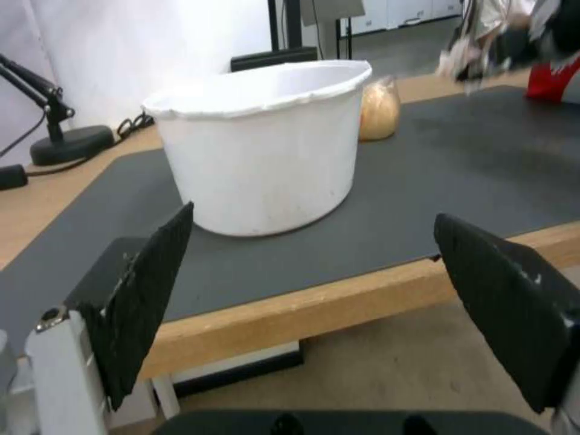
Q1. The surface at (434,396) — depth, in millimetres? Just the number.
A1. 979

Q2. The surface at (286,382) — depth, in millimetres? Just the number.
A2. 1082

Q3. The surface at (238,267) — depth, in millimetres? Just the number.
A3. 241

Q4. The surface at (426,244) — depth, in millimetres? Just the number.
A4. 234

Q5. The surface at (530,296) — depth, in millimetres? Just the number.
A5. 74

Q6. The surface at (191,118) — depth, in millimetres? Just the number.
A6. 220

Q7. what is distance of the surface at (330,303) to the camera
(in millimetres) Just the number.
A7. 210

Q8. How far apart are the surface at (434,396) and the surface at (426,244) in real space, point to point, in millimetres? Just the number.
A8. 940

